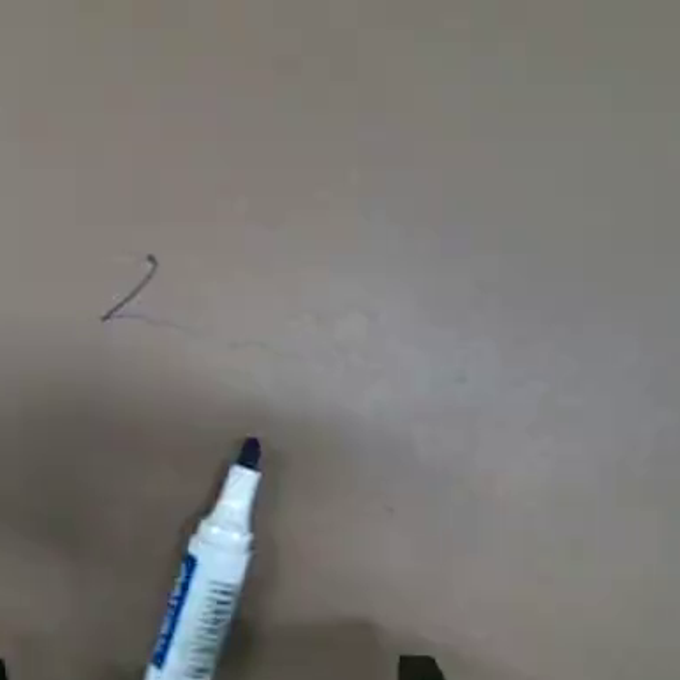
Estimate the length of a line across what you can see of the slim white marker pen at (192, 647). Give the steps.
True size ≈ 1.5 cm
Edge pixels: (159, 637), (219, 656)
Size in pixels = √((219 − 159)² + (656 − 637)²) = 63 px
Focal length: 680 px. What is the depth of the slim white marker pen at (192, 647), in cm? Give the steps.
Depth = focal length × true size / size in pixels = 680 × 1.5 / 63 = 16.2 cm
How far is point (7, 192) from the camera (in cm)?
17.2
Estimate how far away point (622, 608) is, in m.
0.165
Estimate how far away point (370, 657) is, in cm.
16.8
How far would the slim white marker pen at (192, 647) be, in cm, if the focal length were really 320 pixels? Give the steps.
Depth = focal length × true size / size in pixels = 320 × 1.5 / 63 = 7.6 cm
